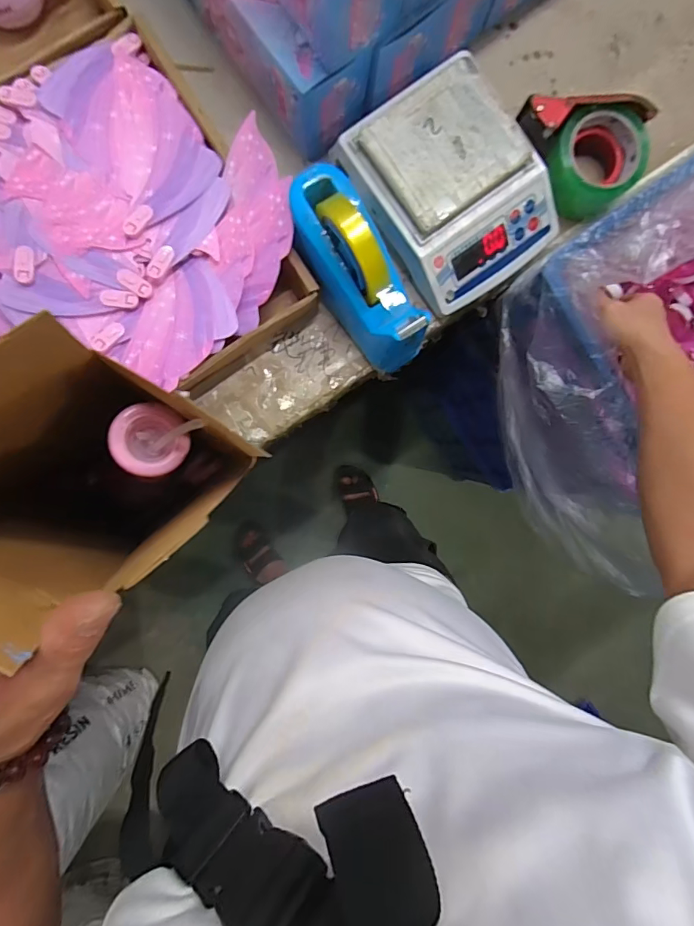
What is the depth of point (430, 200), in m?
0.475
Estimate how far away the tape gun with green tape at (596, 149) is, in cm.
53.7
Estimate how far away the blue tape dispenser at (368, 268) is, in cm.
48.5
